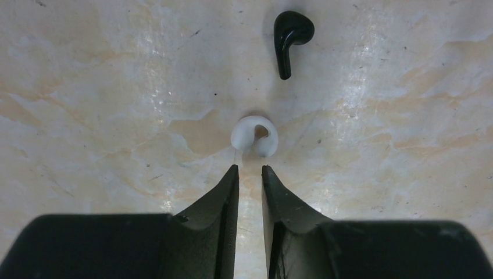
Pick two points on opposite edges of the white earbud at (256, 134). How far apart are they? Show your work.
True span ≈ 2.8 cm
Edge pixels: (233, 128), (278, 141)
Span in pixels = √((278 - 233)² + (141 - 128)²) = 47 px
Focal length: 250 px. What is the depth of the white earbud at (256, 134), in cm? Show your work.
Depth = focal length · true span / span in pixels = 250 · 2.8 / 47 = 14.9 cm
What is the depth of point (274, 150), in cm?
15.3
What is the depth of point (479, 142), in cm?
14.9
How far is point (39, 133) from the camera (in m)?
0.15
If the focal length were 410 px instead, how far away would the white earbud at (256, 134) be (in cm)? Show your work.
Depth = focal length · true span / span in pixels = 410 · 2.8 / 47 = 24.4 cm
